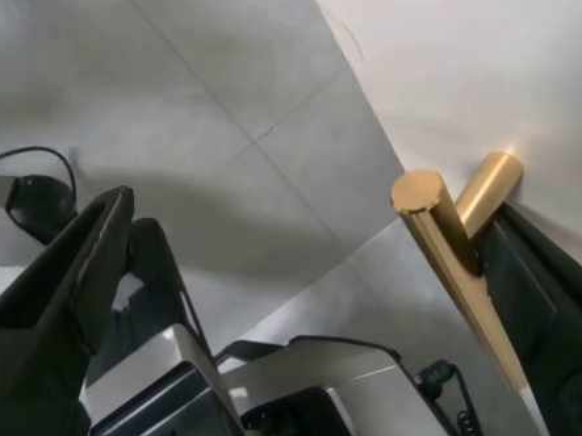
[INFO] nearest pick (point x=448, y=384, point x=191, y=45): point x=191, y=45
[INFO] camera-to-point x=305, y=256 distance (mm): 962
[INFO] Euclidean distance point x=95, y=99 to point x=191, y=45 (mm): 149
